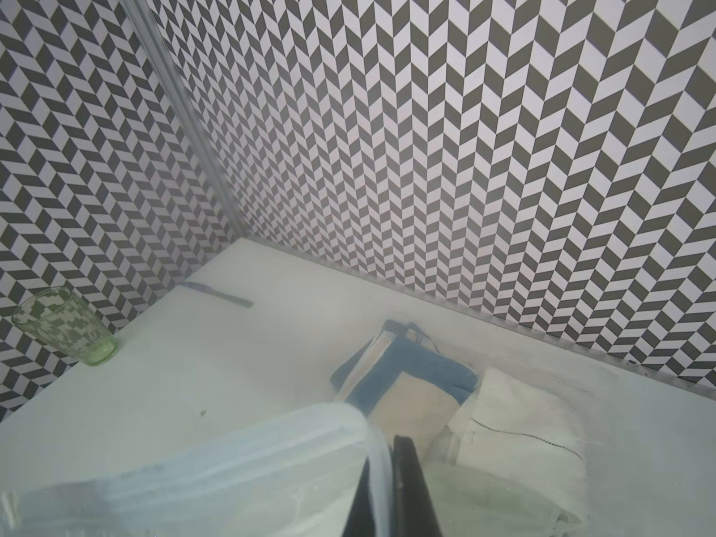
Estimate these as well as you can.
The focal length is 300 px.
Query: In this picture, how far from the camera is the point at 375,280?
(a) 31.5 centimetres (b) 45.9 centimetres (c) 66.8 centimetres
Result: c
Query: If I'm looking through this camera, how far away is the point at 277,335?
(a) 28.4 centimetres (b) 41.1 centimetres (c) 59.5 centimetres
Result: c
Query: Figure out whether the point at 659,313 or the point at 254,205 is nearer the camera.
(a) the point at 659,313 (b) the point at 254,205
Result: a
Query: What's the distance to the point at 543,148 from the camera position?
(a) 19.6 centimetres (b) 35.2 centimetres
Result: b
Query: Distance between the point at 339,64 and the point at 254,205 please
(a) 42.5 centimetres (b) 78.5 centimetres
Result: a
Query: Determine the distance from the point at 221,25 to the point at 659,313.
(a) 36.8 centimetres (b) 75.1 centimetres
Result: b
Query: For this photo, is the point at 221,25 or the point at 339,64 closer to the camera?
(a) the point at 339,64 (b) the point at 221,25
Result: a
